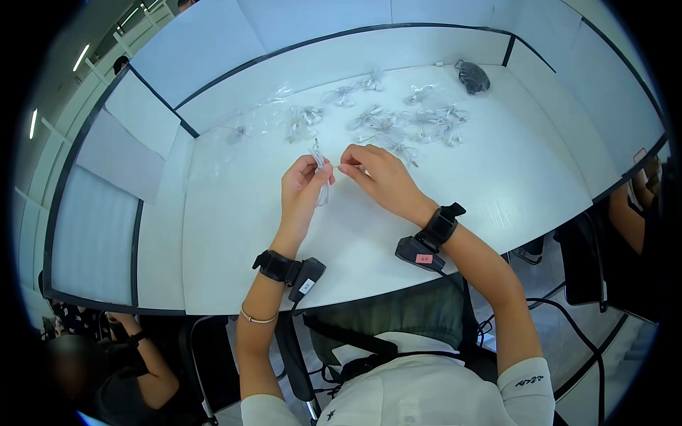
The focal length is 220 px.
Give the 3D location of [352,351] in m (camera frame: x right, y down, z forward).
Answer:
(0.015, 0.271, 0.362)

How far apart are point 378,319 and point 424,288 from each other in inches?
4.71

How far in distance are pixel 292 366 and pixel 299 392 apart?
0.08 metres

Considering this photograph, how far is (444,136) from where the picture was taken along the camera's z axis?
14.39 inches

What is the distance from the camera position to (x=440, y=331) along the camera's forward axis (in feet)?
1.16

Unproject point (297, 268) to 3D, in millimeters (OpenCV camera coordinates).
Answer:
(-66, 79, 292)

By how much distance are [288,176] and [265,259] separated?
11.4 centimetres

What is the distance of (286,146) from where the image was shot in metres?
0.42

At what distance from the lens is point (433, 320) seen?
36.9 centimetres

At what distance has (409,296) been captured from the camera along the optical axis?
0.42m

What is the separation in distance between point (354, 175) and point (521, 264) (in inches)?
36.26

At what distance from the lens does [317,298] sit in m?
0.32

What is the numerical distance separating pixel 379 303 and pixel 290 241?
0.24m

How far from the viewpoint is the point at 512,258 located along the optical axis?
740 millimetres

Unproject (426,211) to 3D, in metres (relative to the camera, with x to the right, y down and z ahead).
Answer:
(0.109, -0.001, 0.278)

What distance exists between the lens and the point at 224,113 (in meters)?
0.48

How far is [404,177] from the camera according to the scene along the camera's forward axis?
28.4cm
